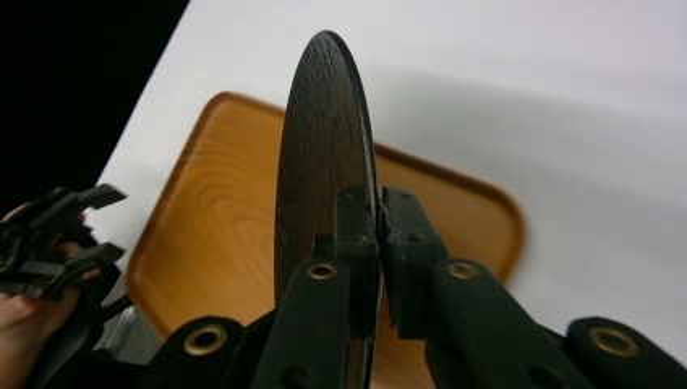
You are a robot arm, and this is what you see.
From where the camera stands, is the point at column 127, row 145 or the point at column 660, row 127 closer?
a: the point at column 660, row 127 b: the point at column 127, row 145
a
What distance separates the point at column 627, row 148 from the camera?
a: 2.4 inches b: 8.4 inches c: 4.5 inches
b
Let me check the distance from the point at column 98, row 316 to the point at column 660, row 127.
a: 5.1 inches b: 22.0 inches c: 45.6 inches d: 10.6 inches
b
